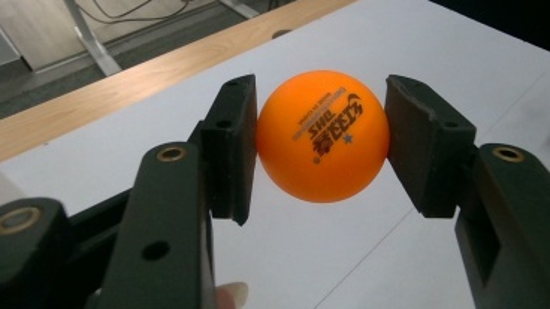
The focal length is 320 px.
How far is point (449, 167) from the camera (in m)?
0.085
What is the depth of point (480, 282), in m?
0.069
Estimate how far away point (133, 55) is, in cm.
159.6
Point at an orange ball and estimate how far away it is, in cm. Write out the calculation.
Location: (323, 124)
Endpoints: (322, 70), (322, 202)
Apparent size = 202 − 70 = 132 px
Real size ≈ 4.4 cm
Distance from the camera = focal length × real size / apparent size = 320 × 4.4 / 132 = 10.7 cm
